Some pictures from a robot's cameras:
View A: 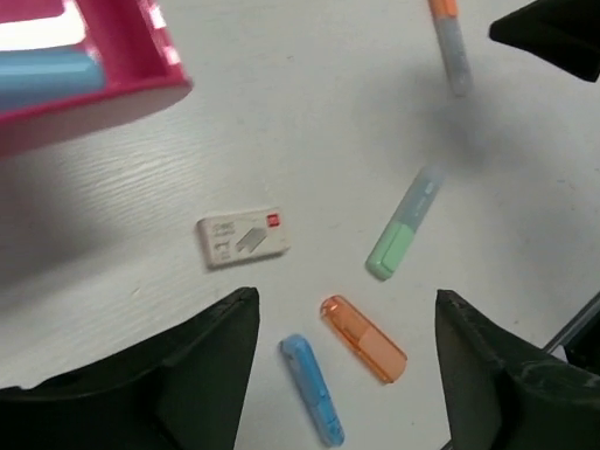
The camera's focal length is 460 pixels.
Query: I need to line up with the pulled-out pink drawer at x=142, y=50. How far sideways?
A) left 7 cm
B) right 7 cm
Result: A) left 7 cm
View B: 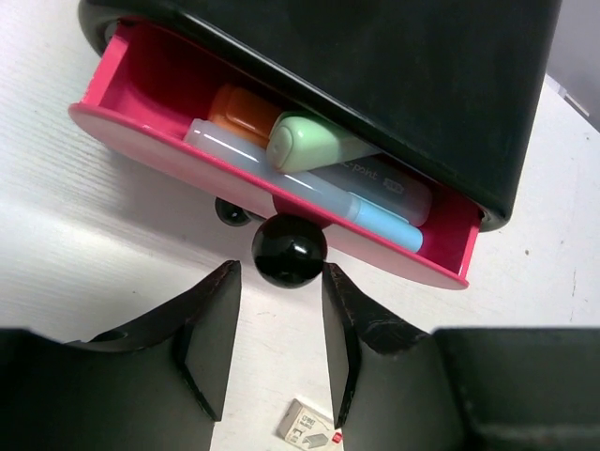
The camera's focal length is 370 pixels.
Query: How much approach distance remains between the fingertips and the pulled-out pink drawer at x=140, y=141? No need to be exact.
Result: 2 cm
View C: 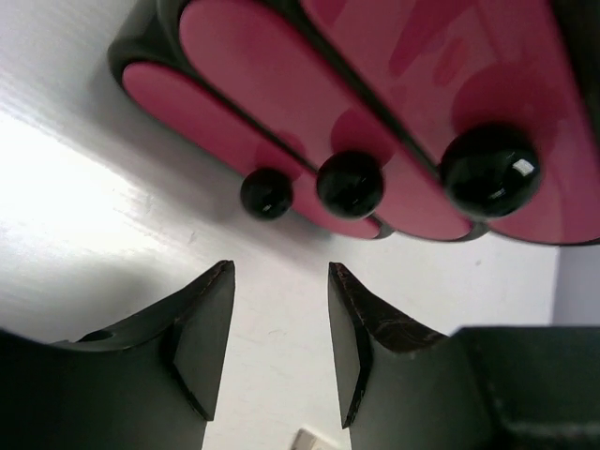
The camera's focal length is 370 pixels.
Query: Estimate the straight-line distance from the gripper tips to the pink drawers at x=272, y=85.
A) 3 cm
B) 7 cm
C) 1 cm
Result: B) 7 cm
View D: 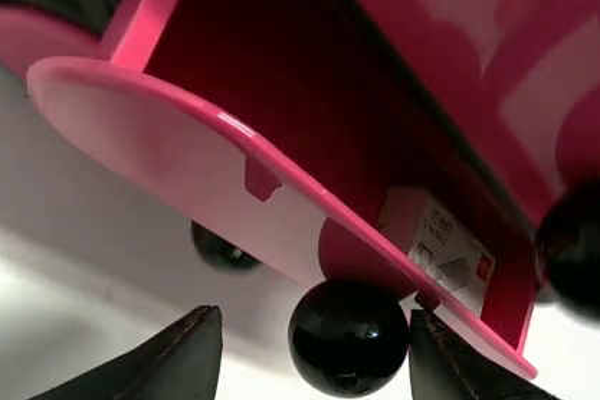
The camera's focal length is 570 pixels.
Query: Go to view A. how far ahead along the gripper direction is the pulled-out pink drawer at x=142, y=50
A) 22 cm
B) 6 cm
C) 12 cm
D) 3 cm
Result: B) 6 cm
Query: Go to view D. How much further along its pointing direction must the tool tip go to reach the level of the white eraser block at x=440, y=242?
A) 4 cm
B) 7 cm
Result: A) 4 cm
